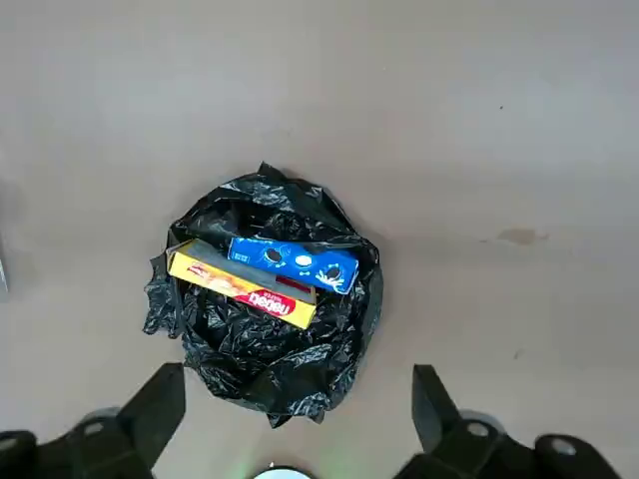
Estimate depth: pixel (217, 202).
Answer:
50.1 cm.
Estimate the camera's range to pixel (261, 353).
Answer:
63.7 cm.
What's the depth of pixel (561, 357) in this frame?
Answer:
64.4 cm.
